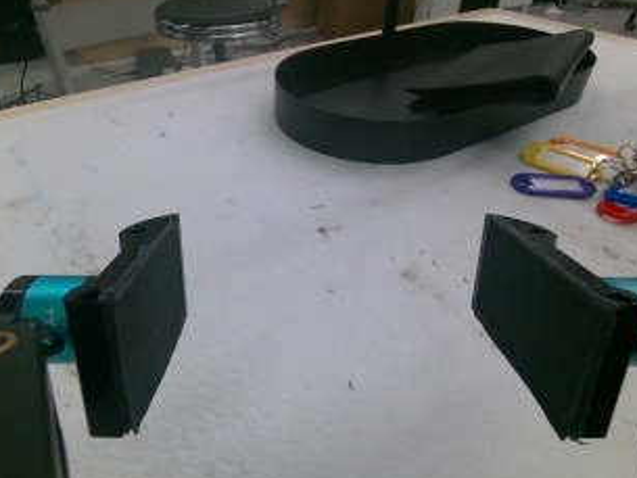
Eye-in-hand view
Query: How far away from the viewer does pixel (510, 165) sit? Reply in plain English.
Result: Pixel (510, 165) appears at a camera distance of 30 cm.
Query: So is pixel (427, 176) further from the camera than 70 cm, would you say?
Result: no
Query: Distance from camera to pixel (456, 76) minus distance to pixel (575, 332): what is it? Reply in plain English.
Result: The additional distance from the camera to pixel (456, 76), beyond pixel (575, 332), is 24 cm.
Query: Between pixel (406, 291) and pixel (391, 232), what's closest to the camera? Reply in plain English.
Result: Of pixel (391, 232) and pixel (406, 291), the one nearer the lens is pixel (406, 291).
